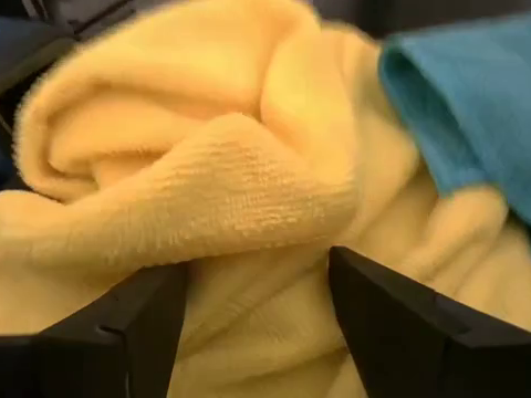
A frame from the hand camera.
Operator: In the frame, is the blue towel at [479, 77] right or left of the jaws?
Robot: Right
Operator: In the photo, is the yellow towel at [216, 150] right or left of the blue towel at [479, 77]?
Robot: Left
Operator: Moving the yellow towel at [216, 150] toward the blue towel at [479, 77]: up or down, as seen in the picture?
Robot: Up
